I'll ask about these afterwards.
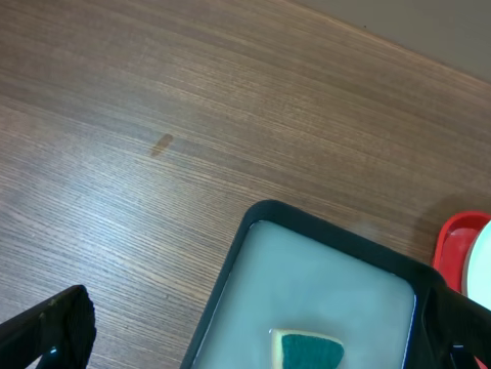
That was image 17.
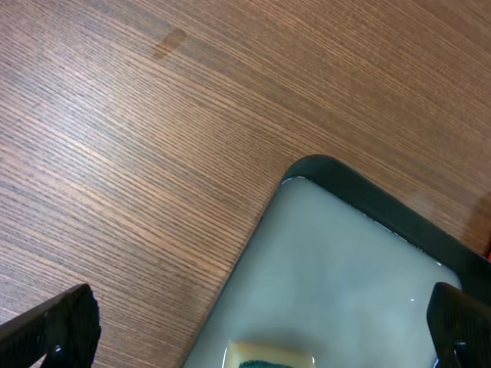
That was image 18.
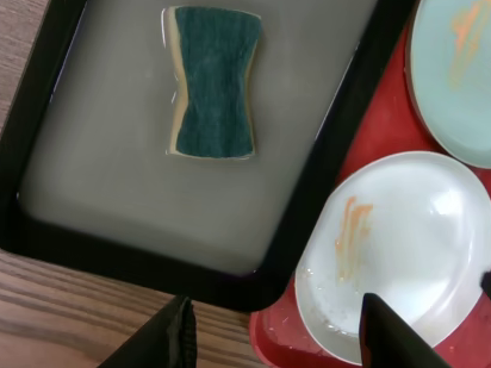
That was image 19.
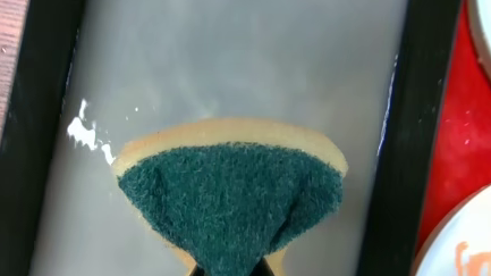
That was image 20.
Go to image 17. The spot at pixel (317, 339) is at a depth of 0.28 meters.
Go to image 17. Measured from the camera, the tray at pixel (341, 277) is 0.30 meters away.
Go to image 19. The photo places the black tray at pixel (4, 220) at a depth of 0.24 meters.
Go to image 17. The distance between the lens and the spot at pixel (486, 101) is 0.41 meters.
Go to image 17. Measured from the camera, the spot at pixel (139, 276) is 0.29 meters away.
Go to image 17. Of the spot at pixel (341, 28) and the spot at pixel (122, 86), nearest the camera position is the spot at pixel (122, 86).
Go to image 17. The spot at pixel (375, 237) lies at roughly 0.33 meters from the camera.
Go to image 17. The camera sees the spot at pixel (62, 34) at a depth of 0.38 meters.
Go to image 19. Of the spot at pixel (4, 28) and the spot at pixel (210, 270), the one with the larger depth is the spot at pixel (210, 270).
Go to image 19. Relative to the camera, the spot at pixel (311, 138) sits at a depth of 0.28 meters.
